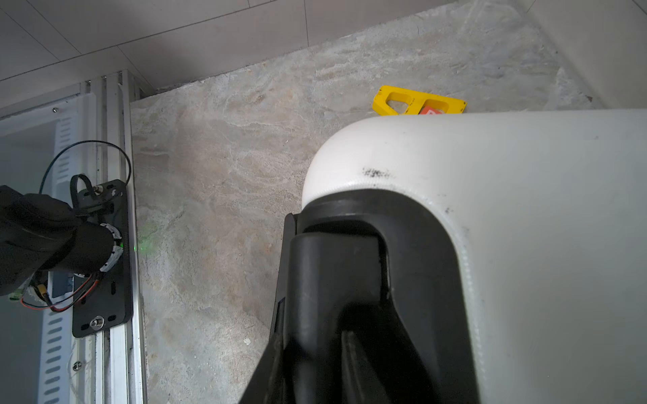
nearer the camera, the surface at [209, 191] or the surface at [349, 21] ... The surface at [209, 191].
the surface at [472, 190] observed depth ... 0.08 m.
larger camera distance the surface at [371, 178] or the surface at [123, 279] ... The surface at [123, 279].
